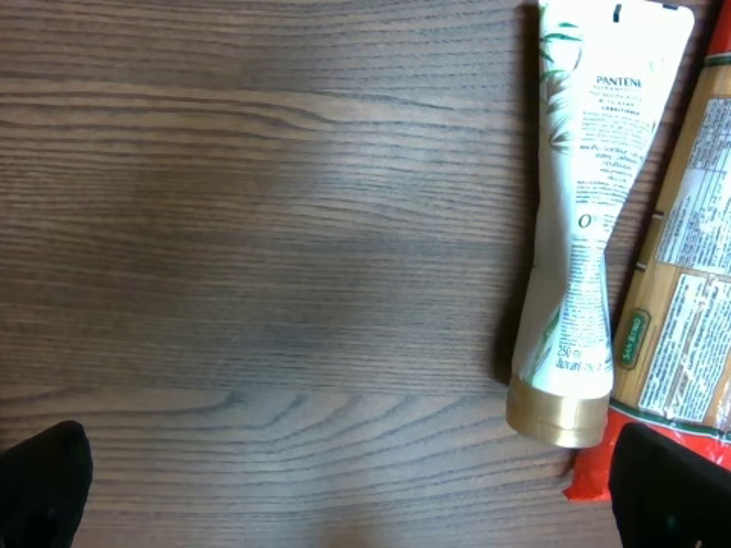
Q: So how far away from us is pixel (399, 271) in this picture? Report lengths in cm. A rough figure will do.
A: about 27 centimeters
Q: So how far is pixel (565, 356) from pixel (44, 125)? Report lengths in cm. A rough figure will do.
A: about 28 centimeters
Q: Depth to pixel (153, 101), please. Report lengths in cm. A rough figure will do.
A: about 24 centimeters
